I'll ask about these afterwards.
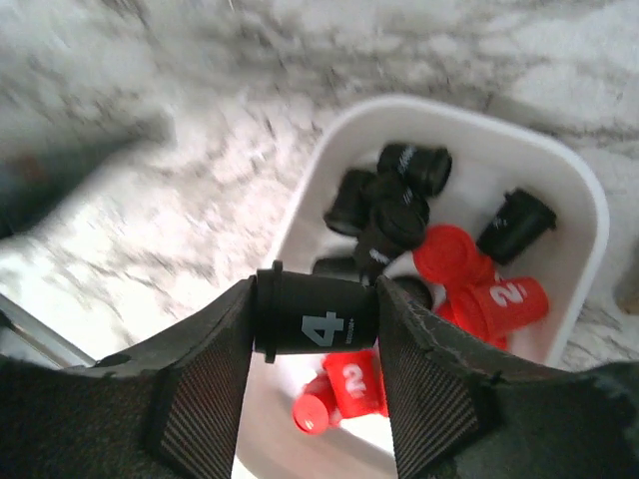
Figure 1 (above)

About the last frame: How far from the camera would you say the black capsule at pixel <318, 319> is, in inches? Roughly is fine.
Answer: 5 inches
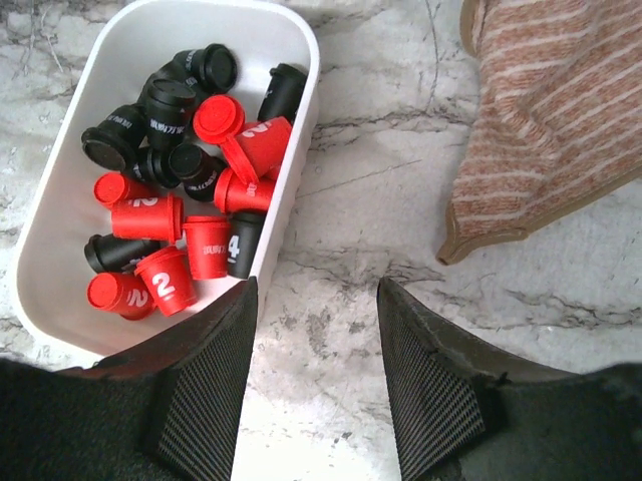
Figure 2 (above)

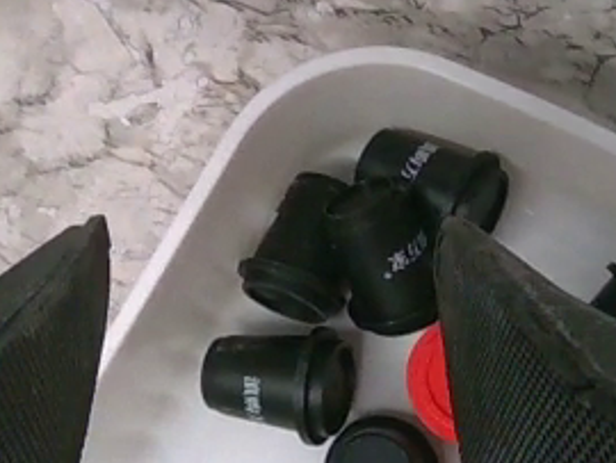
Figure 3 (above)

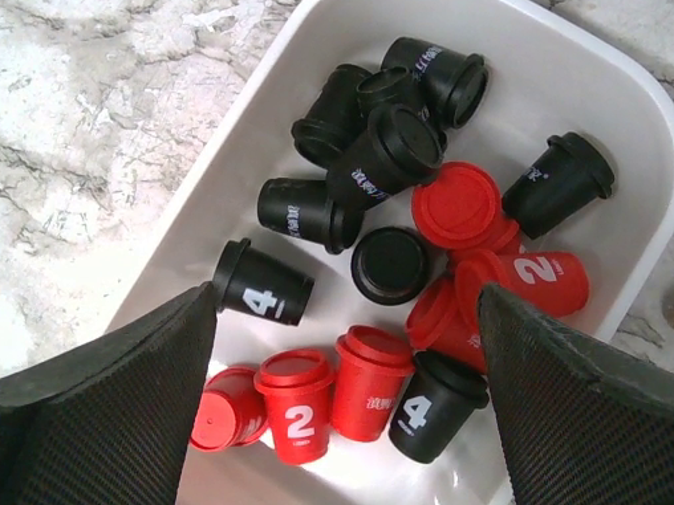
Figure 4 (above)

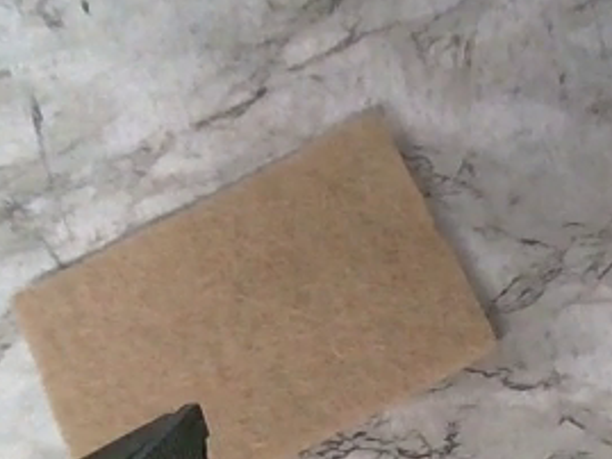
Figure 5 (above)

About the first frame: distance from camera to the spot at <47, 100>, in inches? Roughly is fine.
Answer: 15 inches
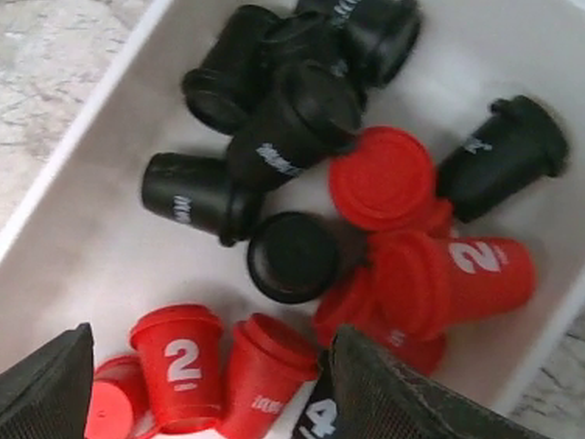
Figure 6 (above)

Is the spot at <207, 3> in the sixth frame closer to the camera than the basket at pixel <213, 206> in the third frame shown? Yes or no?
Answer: yes
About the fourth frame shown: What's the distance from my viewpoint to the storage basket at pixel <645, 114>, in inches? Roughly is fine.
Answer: 7 inches
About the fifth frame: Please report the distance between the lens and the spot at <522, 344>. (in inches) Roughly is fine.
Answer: 12 inches
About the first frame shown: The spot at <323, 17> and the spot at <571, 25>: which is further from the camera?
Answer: the spot at <323, 17>
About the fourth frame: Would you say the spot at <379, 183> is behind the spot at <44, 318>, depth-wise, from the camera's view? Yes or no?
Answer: no
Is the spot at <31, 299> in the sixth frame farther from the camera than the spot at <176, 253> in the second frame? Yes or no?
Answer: no
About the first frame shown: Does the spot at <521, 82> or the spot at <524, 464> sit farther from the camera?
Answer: the spot at <521, 82>
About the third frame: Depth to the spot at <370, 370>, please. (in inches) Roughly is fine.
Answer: 12 inches
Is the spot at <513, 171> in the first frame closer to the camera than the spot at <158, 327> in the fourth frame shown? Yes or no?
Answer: no
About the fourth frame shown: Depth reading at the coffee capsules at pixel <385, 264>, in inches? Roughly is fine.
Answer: 8 inches
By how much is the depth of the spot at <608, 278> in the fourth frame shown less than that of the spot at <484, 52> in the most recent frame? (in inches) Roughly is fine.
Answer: 2 inches
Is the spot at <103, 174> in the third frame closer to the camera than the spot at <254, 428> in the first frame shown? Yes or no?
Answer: no
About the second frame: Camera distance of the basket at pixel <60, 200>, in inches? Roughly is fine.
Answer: 10 inches
